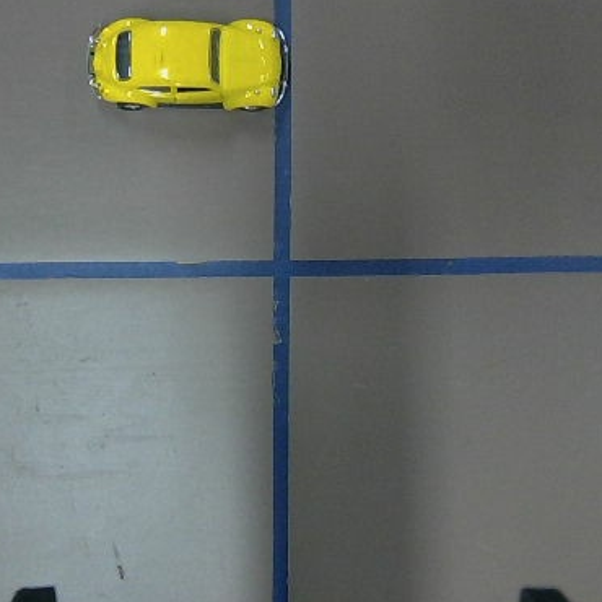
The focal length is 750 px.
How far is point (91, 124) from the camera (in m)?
0.447
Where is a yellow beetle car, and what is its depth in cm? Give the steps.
Pixel: (148, 64)
Edges: (88, 64), (287, 64)
Size in the image = 287 − 88 = 199 px
Actual size ≈ 11.2 cm
Depth = focal length × actual size / size in the image = 750 × 11.2 / 199 = 42.2 cm
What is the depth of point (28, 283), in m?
0.460
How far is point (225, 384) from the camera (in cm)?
47.0
